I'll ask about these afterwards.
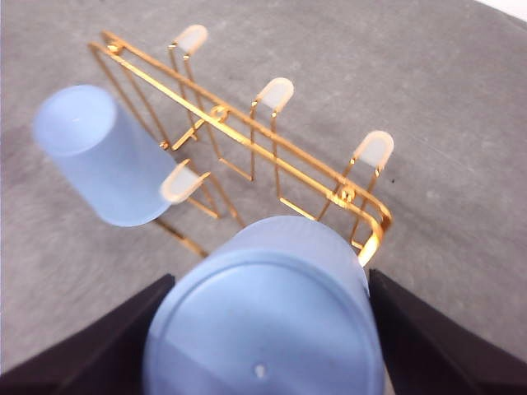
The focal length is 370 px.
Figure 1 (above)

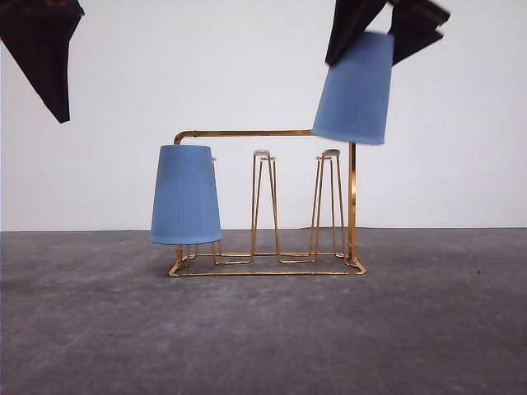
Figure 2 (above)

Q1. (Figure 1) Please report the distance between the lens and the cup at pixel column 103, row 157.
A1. 25.4 cm

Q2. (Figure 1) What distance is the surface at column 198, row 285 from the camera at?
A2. 8.9 cm

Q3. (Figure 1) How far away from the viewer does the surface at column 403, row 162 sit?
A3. 39.3 cm

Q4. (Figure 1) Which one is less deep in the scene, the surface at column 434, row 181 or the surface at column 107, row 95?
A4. the surface at column 107, row 95

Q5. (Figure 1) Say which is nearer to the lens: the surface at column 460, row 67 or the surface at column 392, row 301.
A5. the surface at column 392, row 301

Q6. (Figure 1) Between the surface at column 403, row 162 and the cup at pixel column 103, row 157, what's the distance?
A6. 28.9 cm

